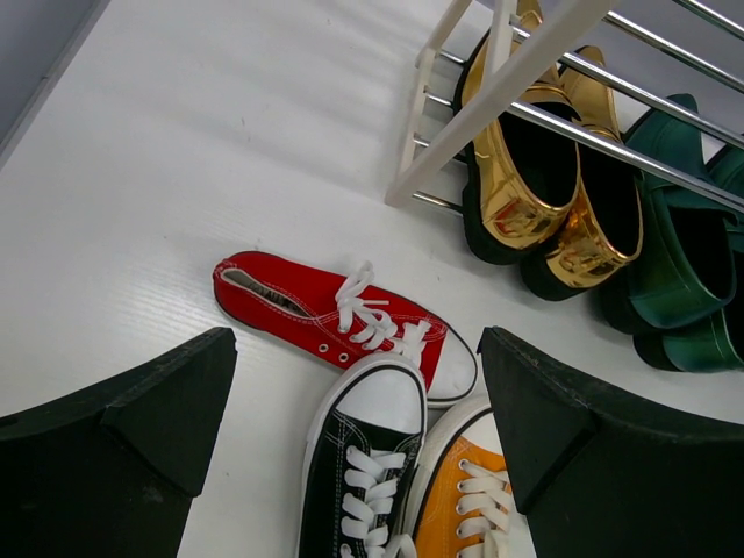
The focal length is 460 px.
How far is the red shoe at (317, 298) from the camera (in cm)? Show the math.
Physical span: about 23.5 cm
Endpoints: (230, 258), (476, 372)
Span in the image = sqrt((476 - 230)^2 + (372 - 258)^2) = 271 px
Depth = focal length * physical span / span in the image = 460 * 23.5 / 271 = 39.9 cm
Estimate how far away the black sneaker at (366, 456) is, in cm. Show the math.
Physical span: about 8.7 cm
Endpoints: (306, 452), (416, 461)
Span in the image = sqrt((416 - 306)^2 + (461 - 452)^2) = 110 px
Depth = focal length * physical span / span in the image = 460 * 8.7 / 110 = 36.4 cm
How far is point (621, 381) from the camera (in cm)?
51.4
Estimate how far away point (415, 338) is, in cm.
39.2
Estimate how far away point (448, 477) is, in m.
0.374
